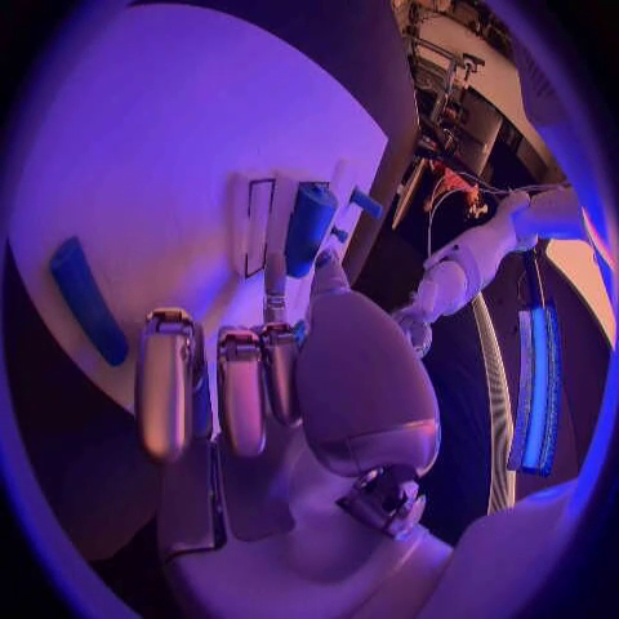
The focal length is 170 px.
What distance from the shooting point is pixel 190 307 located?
0.10 metres

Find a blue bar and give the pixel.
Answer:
(87,298)

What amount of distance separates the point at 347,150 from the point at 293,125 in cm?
8.7

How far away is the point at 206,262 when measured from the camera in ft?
0.31

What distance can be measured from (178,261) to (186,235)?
0.01 meters

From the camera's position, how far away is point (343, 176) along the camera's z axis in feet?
0.54

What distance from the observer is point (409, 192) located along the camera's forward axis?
4.291 ft

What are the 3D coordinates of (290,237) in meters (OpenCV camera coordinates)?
(-0.010, -0.041, 0.120)

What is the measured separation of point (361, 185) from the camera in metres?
0.22

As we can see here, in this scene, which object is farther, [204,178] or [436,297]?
[436,297]

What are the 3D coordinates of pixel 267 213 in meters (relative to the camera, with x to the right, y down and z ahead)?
(-0.022, -0.046, 0.097)

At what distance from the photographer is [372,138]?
0.565 ft

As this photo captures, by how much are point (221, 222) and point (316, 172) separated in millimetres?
90

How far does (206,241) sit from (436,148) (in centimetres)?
71.2

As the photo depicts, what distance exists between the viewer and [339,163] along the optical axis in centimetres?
14.8

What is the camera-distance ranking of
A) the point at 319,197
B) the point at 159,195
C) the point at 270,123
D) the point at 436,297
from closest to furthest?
the point at 159,195 → the point at 270,123 → the point at 319,197 → the point at 436,297

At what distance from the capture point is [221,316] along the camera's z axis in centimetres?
12.8

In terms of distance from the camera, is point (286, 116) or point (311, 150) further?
point (311, 150)
